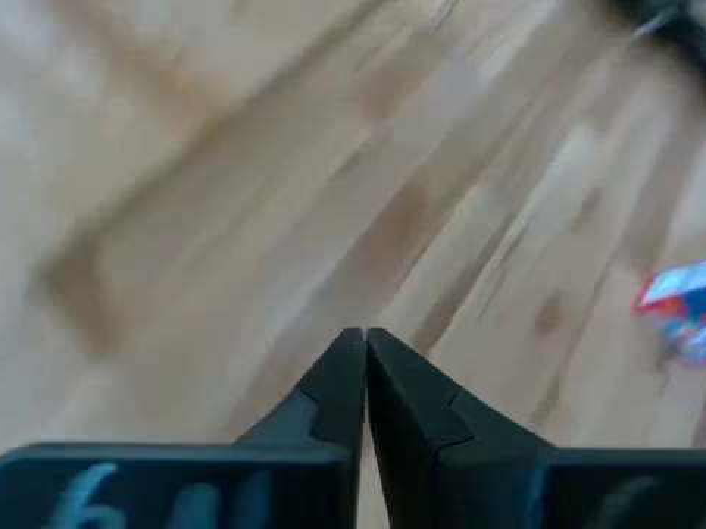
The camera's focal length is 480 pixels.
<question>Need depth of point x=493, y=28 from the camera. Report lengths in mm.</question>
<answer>467 mm</answer>
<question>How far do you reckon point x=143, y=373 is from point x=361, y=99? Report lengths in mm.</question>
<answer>257 mm</answer>
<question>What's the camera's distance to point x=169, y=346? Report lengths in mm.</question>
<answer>267 mm</answer>
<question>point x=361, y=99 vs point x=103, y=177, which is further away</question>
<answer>Point x=361, y=99</answer>
